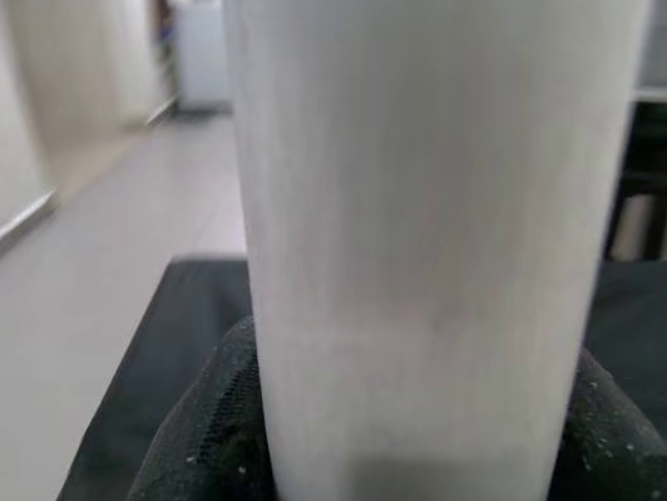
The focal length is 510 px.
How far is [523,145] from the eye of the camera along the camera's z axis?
0.047 m

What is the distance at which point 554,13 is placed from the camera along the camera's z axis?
0.143 feet

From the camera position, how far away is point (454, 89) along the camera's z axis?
4.5 cm

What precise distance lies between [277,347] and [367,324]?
10 millimetres

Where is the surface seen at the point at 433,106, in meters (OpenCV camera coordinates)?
(0.009, -0.013, 0.046)

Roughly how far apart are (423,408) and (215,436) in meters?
0.025

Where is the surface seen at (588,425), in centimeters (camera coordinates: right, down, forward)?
(3.0, 2.1, 5.9)

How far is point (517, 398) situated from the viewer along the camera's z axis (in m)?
0.052

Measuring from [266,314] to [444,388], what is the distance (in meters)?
0.020

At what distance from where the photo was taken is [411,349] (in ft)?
0.166

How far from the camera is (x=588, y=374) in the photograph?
2.57 inches

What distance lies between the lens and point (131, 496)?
0.056 m

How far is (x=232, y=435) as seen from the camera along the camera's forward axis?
0.196ft

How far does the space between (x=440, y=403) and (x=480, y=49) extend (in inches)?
1.33

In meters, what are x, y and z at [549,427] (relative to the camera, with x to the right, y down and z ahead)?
(0.024, 0.020, 0.055)

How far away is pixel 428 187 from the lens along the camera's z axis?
0.048 metres
